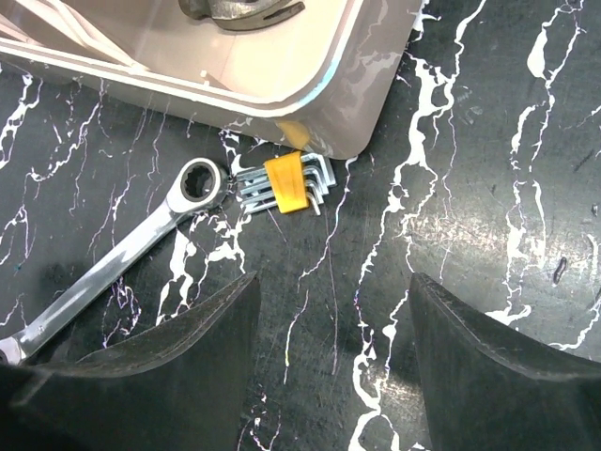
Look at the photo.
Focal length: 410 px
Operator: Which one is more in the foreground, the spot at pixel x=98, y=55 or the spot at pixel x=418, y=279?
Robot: The spot at pixel x=418, y=279.
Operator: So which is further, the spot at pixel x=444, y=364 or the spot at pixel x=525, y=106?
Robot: The spot at pixel x=525, y=106.
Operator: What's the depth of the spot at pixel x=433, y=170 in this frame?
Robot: 218 mm.
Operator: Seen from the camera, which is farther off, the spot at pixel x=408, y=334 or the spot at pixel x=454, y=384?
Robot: The spot at pixel x=408, y=334.
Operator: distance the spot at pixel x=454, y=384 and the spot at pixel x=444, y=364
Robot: 9 mm.
